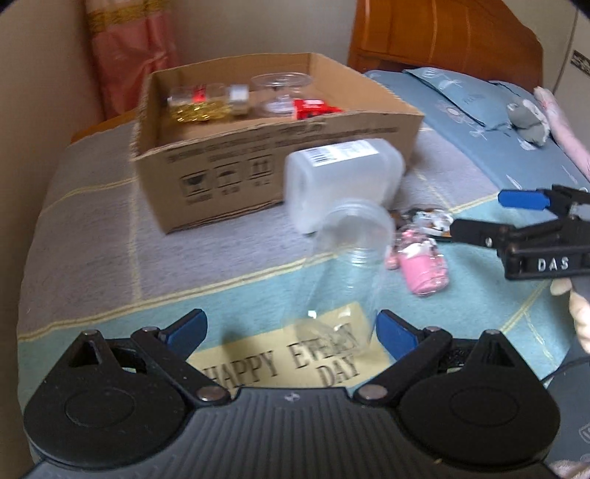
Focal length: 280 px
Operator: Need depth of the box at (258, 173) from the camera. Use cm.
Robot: 19.9
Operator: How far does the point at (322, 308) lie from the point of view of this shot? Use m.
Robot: 0.180
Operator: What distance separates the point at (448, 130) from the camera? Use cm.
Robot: 63.3
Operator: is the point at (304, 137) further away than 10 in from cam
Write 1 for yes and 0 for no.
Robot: 0
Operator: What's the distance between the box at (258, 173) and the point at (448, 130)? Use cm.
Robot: 69.2
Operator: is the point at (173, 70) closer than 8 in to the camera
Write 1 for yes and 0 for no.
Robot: 0
